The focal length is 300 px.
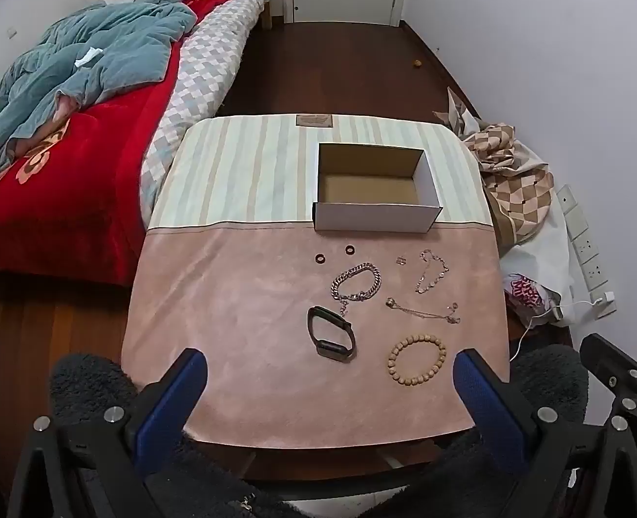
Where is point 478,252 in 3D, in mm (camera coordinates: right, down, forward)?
(263, -11, 444)

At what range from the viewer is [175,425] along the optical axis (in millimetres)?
79

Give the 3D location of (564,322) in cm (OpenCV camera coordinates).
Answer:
(74.9, 19.3, 67.2)

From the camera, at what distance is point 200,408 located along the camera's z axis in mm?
334

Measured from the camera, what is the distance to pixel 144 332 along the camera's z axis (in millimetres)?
375

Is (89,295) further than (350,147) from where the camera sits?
Yes

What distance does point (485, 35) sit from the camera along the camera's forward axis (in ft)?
3.119

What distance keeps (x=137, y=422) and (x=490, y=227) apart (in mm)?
549

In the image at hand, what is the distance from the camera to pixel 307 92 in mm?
1357

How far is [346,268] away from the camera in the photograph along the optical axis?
1.406 ft

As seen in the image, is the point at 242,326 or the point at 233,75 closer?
the point at 242,326

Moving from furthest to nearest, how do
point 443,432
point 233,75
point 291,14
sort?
point 291,14 > point 233,75 > point 443,432

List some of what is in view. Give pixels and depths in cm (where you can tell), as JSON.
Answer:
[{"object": "tiny earring", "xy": [399, 261], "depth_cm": 43.3}, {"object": "wooden bead bracelet", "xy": [416, 357]}, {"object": "thin linked bracelet", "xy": [433, 269]}, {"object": "black band", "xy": [330, 334]}, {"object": "fine necklace", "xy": [423, 310]}, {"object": "empty white cardboard box", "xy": [377, 214], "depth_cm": 41.4}]

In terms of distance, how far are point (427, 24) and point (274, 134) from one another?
1.830 meters

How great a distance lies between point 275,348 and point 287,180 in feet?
0.916

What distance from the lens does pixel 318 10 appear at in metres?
1.775

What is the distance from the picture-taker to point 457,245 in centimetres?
44.8

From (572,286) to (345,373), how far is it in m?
0.847
